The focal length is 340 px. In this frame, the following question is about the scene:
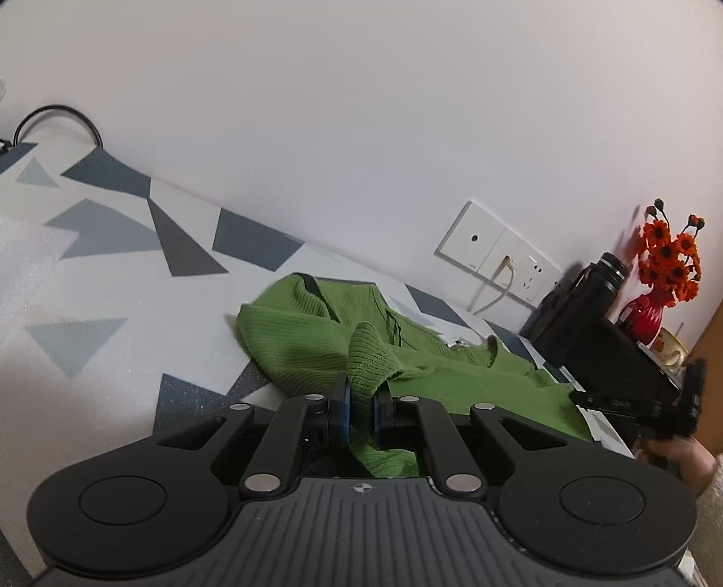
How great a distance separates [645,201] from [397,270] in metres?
0.652

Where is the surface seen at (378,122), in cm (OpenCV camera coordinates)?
(2.0, -20.9, 38.2)

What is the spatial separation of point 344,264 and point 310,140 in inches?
6.32

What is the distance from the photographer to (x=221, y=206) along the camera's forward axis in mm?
385

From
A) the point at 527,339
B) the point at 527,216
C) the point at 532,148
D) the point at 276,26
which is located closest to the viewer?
the point at 276,26

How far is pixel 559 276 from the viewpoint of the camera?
23.75 inches

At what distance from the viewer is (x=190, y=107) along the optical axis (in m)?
0.314

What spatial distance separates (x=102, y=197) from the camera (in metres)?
0.247

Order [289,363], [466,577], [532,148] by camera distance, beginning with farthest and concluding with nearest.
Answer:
[532,148] > [289,363] > [466,577]

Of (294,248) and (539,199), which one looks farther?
(539,199)

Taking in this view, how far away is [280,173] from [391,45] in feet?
0.688

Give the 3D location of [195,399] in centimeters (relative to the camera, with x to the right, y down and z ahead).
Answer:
(-8.3, 5.3, 15.2)

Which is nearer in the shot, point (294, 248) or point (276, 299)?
point (276, 299)

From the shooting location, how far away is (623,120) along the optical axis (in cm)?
45.6

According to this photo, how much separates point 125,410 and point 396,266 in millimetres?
415

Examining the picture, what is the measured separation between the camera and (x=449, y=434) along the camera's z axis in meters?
0.079

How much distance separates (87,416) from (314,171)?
0.358m

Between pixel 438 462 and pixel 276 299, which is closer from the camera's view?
pixel 438 462

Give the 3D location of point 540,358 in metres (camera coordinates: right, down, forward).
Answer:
(0.342, 0.122, 0.583)

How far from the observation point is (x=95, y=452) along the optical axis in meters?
0.096

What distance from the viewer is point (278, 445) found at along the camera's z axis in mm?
73

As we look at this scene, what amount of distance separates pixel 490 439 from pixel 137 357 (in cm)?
16.6

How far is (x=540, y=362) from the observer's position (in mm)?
558
